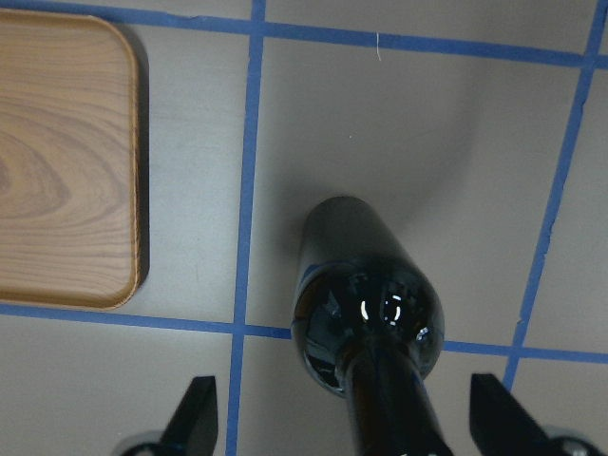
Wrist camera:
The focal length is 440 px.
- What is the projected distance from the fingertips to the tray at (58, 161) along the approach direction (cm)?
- About 18.8 centimetres.
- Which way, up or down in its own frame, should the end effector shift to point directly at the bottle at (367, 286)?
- Up.
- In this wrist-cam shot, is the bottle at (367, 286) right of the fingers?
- yes
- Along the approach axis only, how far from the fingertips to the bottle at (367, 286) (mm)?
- About 34 millimetres.
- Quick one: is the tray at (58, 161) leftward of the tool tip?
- yes
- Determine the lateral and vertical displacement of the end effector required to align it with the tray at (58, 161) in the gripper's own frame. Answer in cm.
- Left by 20.4 centimetres / up by 9.0 centimetres.
